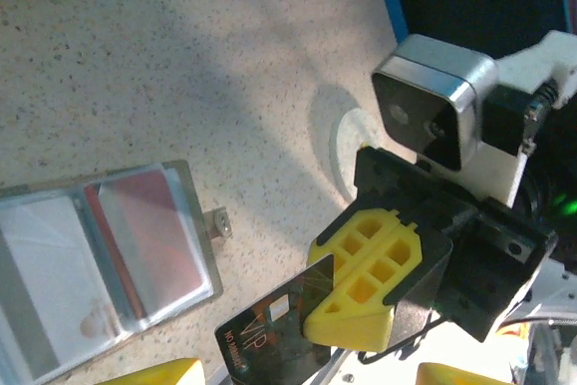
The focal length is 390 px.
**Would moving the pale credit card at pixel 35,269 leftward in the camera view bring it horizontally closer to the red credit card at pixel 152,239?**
no

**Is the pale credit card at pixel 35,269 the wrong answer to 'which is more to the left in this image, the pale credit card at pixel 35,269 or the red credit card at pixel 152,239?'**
no

